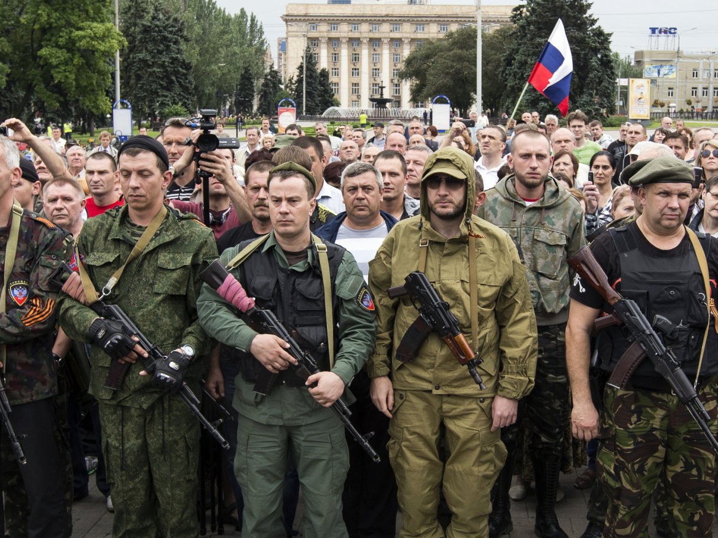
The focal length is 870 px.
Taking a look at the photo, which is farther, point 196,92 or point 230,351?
point 196,92

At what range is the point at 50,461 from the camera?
4.46 meters

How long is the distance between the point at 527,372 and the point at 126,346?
1.90m

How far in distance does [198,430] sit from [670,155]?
2.72 meters

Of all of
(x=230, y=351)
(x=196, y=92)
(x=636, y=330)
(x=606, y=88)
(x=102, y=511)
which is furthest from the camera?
(x=196, y=92)

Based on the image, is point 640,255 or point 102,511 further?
point 102,511

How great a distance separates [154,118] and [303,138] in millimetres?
55312

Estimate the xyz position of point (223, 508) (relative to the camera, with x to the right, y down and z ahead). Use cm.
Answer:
(-84, 149, 548)

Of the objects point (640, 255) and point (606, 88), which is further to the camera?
point (606, 88)

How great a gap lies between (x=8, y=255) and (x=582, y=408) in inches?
115

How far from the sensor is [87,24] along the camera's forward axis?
155ft

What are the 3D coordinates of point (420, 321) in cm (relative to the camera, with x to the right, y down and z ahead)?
(29, 25, 411)

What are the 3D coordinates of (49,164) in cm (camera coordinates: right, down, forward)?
(-212, -72, 605)

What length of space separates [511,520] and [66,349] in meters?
2.88

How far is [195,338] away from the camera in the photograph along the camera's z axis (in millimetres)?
4299

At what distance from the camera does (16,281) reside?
4.38m

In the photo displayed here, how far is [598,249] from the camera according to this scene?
13.6ft

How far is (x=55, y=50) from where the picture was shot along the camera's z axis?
47.7 metres

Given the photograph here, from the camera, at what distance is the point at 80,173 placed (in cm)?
955

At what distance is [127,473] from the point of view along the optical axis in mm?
4319

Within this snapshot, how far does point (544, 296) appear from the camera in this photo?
4.98 metres

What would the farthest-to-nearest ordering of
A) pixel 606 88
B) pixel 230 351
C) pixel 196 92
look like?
pixel 196 92, pixel 606 88, pixel 230 351

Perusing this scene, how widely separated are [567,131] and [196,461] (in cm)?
490
